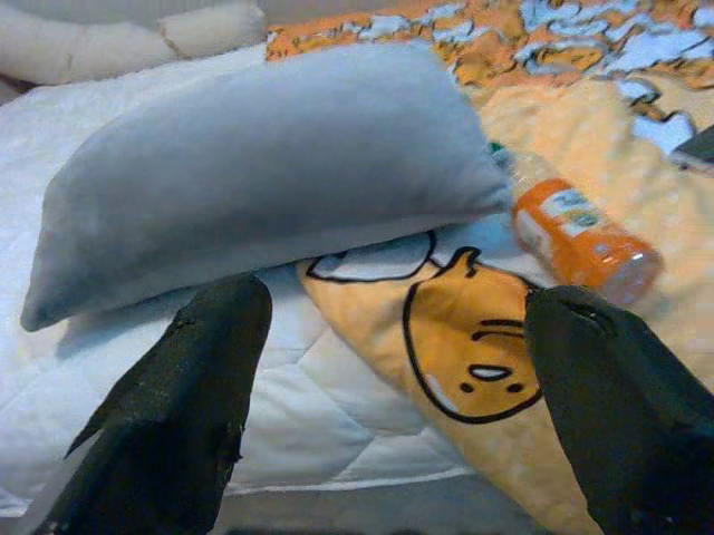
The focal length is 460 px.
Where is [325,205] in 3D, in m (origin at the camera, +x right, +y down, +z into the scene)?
(-0.028, -0.047, 0.349)

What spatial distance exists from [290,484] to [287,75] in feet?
1.139

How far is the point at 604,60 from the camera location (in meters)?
0.709

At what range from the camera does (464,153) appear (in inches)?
13.14

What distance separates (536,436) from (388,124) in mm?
257

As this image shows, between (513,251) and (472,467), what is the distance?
18.2 cm

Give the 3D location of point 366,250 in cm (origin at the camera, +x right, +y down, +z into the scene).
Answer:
(0.4, -1.5, 39.8)

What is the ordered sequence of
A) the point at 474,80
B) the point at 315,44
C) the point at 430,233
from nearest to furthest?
the point at 430,233, the point at 474,80, the point at 315,44

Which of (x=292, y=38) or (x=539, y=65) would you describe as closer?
(x=539, y=65)

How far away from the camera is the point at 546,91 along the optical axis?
0.502 m

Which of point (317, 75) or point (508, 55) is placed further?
point (508, 55)

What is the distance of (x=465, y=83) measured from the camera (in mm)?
723

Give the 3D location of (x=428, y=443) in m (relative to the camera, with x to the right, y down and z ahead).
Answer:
(0.055, 0.144, 0.376)

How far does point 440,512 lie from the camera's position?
444 mm

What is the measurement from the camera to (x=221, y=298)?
8.6 cm

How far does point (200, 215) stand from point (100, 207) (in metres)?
0.079

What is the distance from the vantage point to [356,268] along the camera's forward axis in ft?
1.263

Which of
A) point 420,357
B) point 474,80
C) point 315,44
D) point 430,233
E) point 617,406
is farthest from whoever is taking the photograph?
point 315,44

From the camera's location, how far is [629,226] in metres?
0.342

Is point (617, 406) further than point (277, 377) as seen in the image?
No

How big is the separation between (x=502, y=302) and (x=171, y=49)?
1.283 metres

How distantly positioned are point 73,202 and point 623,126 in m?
0.474

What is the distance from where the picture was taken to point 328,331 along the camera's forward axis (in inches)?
15.15
